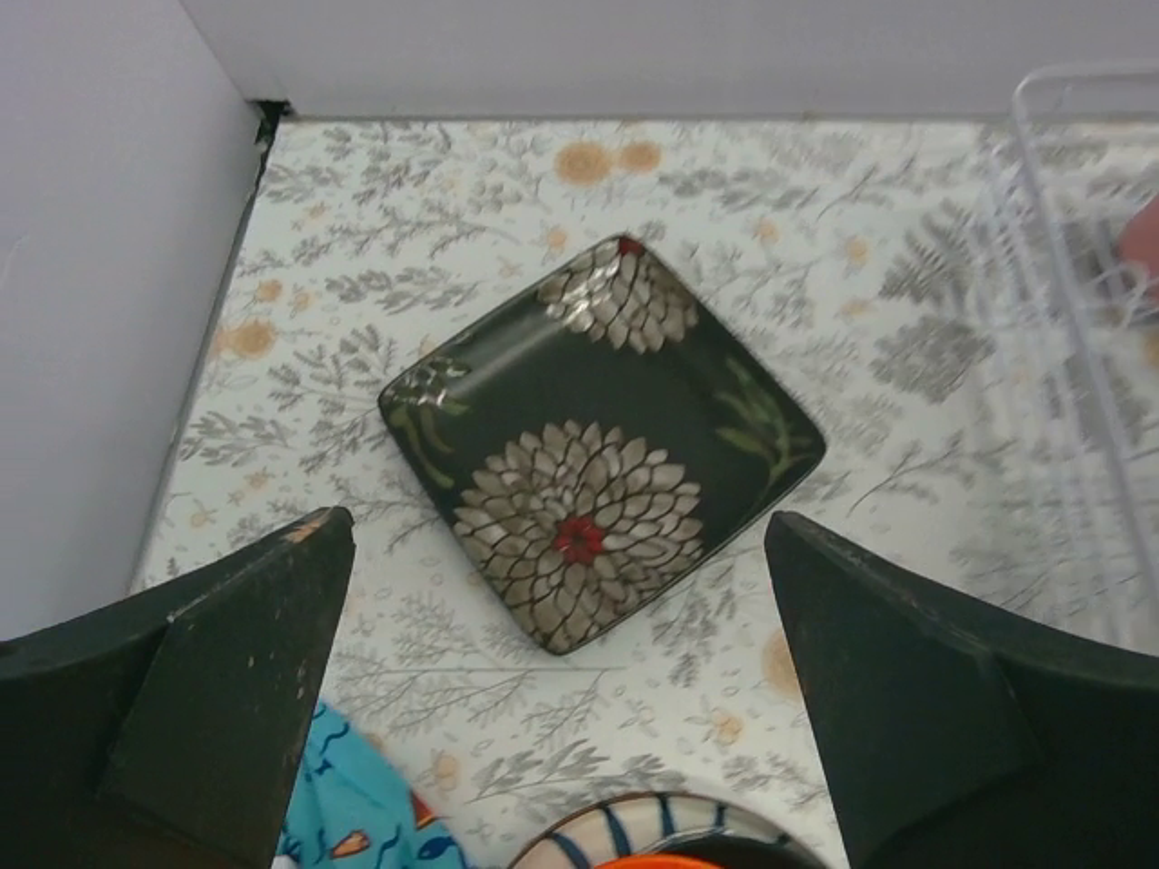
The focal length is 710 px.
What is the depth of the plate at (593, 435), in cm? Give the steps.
Physical span ≈ 19.2 cm
Edge pixels: (458, 536), (732, 337)
Span in the image = √((732 - 458)² + (536 - 337)²) = 339 px
Distance = focal length × physical span / span in the image = 710 × 19.2 / 339 = 40.2 cm
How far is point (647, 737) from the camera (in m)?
0.36
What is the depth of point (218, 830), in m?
0.09
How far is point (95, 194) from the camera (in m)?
0.41
